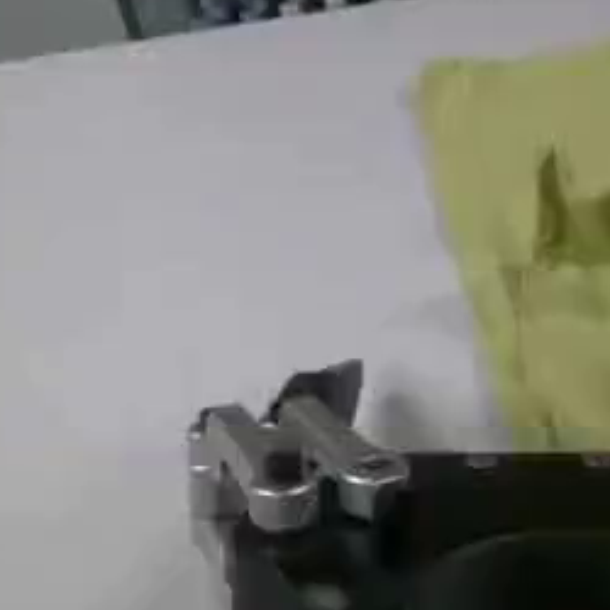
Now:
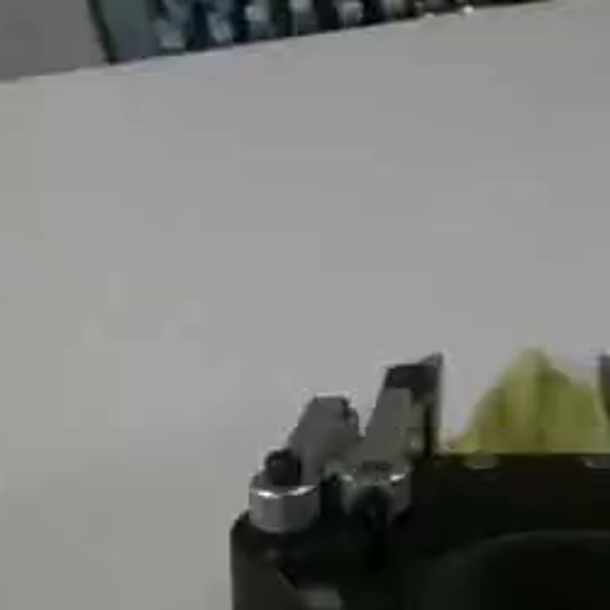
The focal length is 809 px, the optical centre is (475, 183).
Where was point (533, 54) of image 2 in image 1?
[559, 28]
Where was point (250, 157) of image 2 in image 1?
[234, 138]
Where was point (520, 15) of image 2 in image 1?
out of view
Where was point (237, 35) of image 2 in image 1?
hidden
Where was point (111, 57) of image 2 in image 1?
hidden
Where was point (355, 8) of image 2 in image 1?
hidden
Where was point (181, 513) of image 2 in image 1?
[73, 554]
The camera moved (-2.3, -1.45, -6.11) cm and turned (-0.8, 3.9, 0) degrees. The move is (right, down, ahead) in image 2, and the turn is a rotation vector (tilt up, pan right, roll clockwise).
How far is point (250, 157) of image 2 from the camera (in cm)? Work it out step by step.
Match in image 1: (234, 138)
Lens distortion: small
Without the rotation = (234, 138) rotated by (0.8, -3.9, 0) degrees = (172, 125)
Shift in x = 172 − 250 = -78 px
Pixels from centre = 172 − 475 = -303 px
Depth = (focal length × move right − pixels from centre × move ahead) ÷ shift = (809 × (-2.3) − (-303) × (-6.11)) ÷ (-78) = (-1860.7 − 1851.33) ÷ (-78) = -3712.03 ÷ (-78) = 47.6 cm
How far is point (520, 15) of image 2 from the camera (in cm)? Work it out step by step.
Match in image 1: out of view, so can't triangulate
Depth by eye ≈ 63.3 cm
